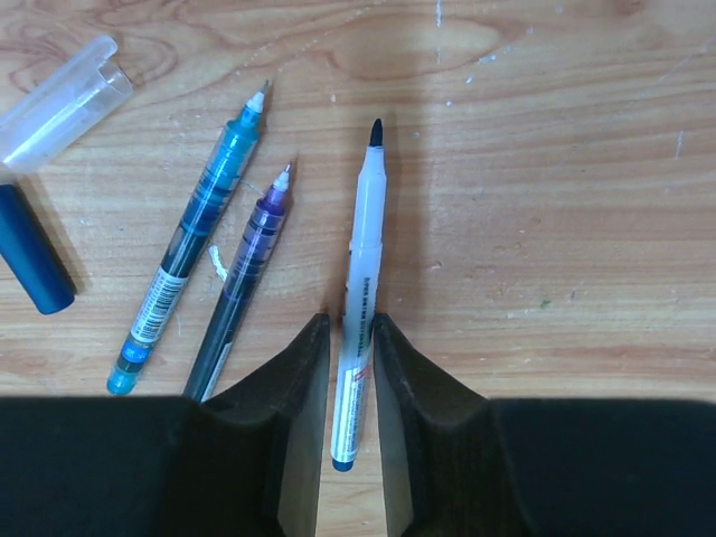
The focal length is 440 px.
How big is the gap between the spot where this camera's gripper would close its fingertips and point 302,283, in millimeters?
18

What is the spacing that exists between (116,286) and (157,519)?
5.37 inches

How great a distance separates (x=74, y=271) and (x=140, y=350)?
1.35 inches

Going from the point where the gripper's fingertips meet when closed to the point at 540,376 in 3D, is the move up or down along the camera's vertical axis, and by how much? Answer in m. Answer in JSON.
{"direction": "down", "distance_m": 0.022}

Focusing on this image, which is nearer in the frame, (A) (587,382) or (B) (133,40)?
(B) (133,40)

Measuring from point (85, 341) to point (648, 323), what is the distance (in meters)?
0.202

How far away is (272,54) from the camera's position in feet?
0.373

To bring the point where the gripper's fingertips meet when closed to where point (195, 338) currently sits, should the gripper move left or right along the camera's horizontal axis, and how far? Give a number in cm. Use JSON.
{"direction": "left", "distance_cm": 5.1}

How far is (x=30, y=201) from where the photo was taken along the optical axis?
5.23 inches

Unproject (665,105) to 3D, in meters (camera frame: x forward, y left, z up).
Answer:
(0.118, -0.085, 0.044)

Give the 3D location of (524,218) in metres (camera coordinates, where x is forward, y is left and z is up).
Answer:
(0.134, -0.052, 0.015)

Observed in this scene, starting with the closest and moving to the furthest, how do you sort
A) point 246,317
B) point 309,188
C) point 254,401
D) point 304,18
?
point 254,401 → point 304,18 → point 309,188 → point 246,317

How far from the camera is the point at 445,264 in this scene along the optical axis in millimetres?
142

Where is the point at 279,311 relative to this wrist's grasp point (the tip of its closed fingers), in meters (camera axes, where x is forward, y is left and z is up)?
(0.002, 0.020, 0.004)

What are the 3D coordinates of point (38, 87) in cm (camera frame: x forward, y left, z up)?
(11.4, 8.4, 4.7)

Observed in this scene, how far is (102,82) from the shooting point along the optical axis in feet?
0.361

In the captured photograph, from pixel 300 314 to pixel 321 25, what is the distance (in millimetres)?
89

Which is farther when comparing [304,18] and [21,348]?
[21,348]

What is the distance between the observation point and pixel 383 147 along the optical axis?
122 mm

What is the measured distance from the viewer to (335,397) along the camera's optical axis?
16.9cm

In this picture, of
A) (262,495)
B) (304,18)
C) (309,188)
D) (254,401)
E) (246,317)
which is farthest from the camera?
(246,317)

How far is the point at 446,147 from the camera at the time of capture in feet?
0.408

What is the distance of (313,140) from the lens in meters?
0.124

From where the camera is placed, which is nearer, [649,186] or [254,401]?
[254,401]

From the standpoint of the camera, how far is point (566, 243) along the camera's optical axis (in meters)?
0.138

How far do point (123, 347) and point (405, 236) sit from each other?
103 millimetres

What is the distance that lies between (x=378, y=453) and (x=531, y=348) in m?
0.078
